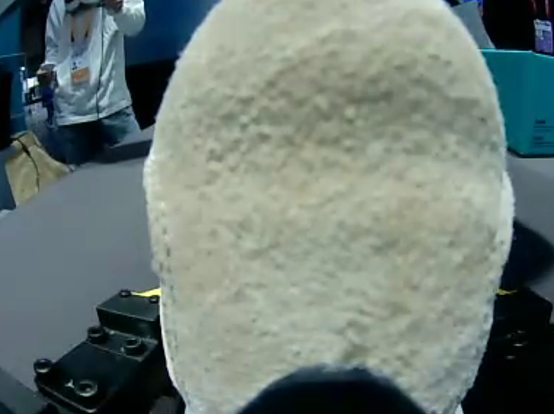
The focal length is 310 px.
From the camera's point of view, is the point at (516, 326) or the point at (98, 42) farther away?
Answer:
The point at (98, 42).
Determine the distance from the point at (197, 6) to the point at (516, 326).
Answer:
~113.9in.
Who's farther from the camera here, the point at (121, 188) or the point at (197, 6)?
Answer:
The point at (197, 6).
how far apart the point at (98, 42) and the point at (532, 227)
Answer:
~61.7in.
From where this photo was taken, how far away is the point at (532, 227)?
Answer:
~6.8in.
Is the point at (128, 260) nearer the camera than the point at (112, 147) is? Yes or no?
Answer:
Yes.
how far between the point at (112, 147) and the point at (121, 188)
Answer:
~8.6in.
